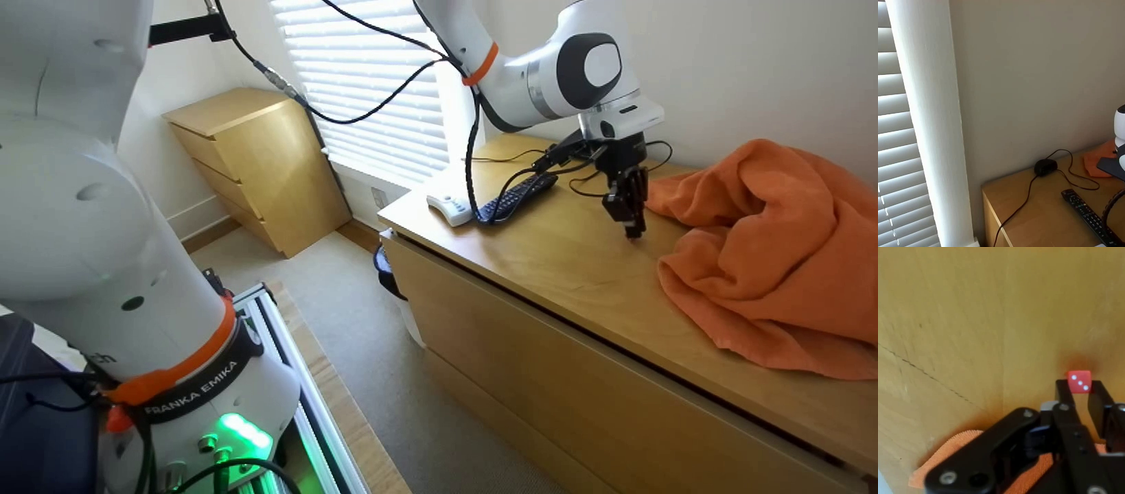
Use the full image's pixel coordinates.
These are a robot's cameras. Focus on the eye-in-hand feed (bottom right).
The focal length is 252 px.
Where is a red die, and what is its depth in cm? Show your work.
Position in the image: (1080, 381)
Edges: (1067, 381), (1091, 381)
Apparent size = 1091 - 1067 = 24 px
Actual size: about 1.6 cm
Depth = focal length * actual size / apparent size = 252 * 1.6 / 24 = 16.8 cm
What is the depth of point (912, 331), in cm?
16.7
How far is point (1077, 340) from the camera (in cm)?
16.2
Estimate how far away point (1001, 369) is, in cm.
18.3
